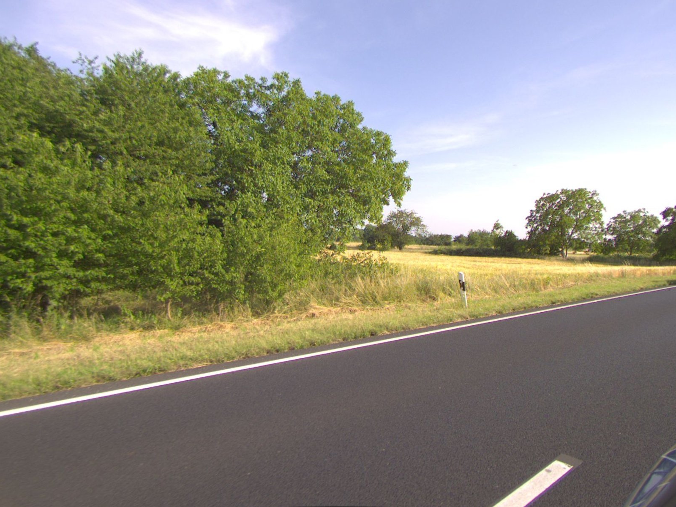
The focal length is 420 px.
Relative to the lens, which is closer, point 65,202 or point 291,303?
point 65,202

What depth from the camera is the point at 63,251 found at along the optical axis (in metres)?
9.37

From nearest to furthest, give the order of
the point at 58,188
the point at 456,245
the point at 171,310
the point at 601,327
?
the point at 601,327, the point at 58,188, the point at 171,310, the point at 456,245

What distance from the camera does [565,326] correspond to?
8.34 metres

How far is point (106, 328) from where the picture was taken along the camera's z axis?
9086 mm

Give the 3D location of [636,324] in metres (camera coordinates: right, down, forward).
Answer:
(6.18, 1.41, 8.68)

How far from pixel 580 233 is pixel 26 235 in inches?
2750

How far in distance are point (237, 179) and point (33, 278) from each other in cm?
1219

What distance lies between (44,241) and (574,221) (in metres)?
62.7

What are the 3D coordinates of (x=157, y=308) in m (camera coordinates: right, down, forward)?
(-4.93, 1.45, 11.47)

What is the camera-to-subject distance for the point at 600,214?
59.6 meters

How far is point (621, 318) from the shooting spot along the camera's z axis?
365 inches

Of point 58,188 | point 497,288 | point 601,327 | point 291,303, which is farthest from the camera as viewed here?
point 497,288

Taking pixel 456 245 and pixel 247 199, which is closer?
pixel 247 199

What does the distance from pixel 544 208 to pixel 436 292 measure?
59.9 m

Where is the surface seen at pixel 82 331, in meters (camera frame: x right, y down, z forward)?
(-5.40, 1.58, 8.88)

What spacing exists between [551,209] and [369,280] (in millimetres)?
55348

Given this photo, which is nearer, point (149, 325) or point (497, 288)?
point (149, 325)

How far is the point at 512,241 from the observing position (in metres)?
67.7

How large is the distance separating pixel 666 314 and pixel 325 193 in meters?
15.1

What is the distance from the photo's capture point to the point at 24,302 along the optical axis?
946cm

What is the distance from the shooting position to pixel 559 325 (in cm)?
847

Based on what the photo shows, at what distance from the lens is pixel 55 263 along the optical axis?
887cm
